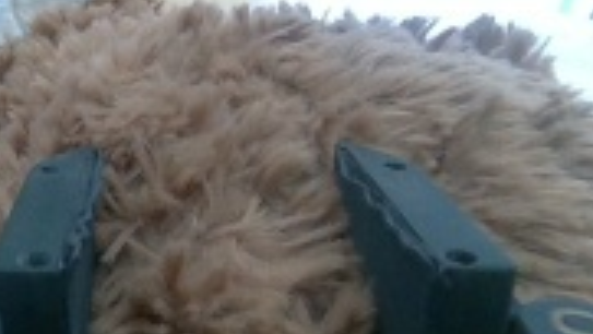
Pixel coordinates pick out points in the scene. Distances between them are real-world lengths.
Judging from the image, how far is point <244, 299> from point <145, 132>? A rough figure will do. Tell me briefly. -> Straight line: 0.03 meters.
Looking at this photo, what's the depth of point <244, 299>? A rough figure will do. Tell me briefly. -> It's about 0.08 meters away.
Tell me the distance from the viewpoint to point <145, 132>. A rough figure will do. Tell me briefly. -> Around 0.10 meters.
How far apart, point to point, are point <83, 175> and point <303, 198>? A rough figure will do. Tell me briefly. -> Straight line: 0.03 meters.
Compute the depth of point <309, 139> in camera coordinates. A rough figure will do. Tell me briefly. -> Point <309, 139> sits about 0.11 meters away.
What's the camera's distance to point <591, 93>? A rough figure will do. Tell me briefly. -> 0.39 meters or so.
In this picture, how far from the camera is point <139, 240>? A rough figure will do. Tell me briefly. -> About 0.09 meters from the camera.
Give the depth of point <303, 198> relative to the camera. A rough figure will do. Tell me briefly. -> Around 0.10 meters.
